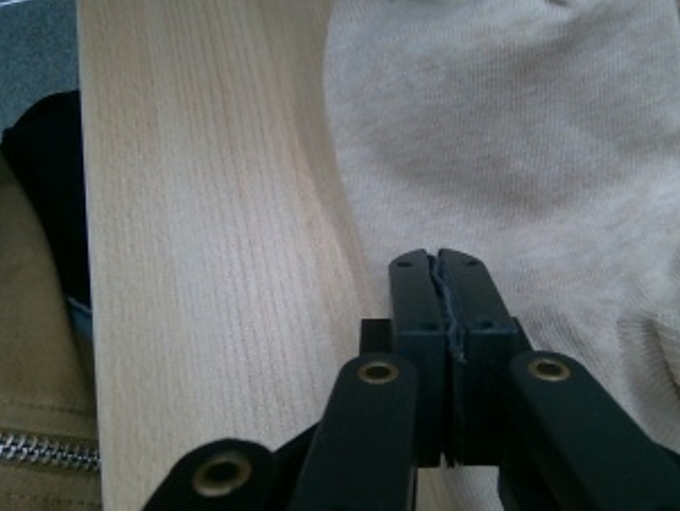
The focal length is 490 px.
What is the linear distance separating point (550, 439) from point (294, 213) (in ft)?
0.301

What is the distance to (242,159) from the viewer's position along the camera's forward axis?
13.7cm

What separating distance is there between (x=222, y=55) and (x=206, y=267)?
0.223 feet

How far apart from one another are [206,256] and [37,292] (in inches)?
3.18

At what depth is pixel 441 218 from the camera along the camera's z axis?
113 millimetres

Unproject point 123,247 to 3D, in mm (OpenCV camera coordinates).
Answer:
(-55, -2, 132)

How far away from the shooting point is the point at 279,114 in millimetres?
141

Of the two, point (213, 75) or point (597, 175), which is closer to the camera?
point (597, 175)

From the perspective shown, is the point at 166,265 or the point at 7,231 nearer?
the point at 166,265

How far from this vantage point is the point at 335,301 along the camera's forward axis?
11.9cm

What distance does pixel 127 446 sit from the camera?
4.49 inches

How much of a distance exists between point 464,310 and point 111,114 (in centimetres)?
12.6

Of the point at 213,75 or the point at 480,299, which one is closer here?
the point at 480,299

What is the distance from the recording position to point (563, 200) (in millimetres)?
110

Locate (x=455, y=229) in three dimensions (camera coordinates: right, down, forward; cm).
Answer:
(2.7, -0.6, 11.2)

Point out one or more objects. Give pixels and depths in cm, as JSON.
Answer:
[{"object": "zip", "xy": [5, 448], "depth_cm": 13.9}, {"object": "sock", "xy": [522, 123], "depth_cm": 11.7}]

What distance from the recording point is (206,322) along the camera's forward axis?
0.122 m

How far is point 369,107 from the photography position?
4.90 inches
